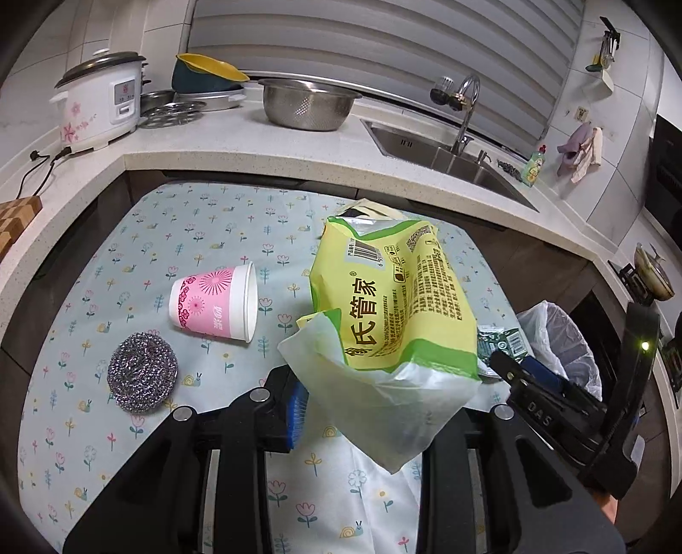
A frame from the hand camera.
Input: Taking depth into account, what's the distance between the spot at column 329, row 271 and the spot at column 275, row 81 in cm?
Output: ~73.9 centimetres
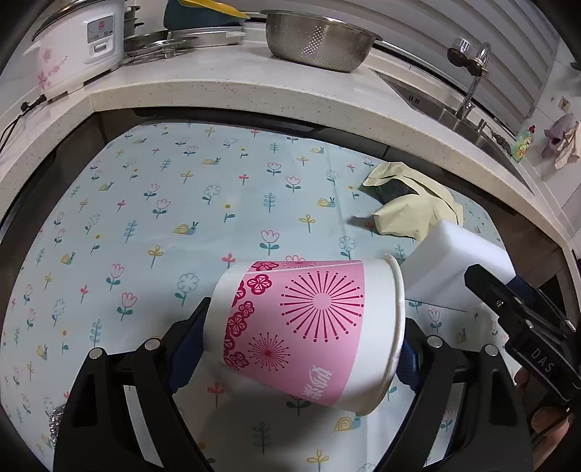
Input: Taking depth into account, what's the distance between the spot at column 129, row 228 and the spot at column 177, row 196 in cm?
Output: ~5.8 centimetres
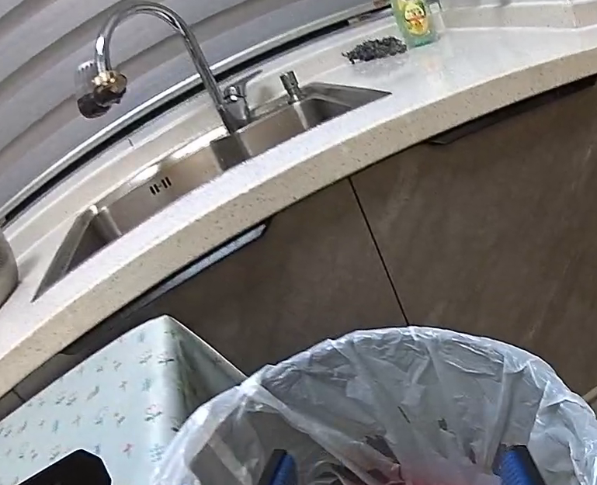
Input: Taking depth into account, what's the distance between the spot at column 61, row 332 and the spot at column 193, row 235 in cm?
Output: ~19.7 centimetres
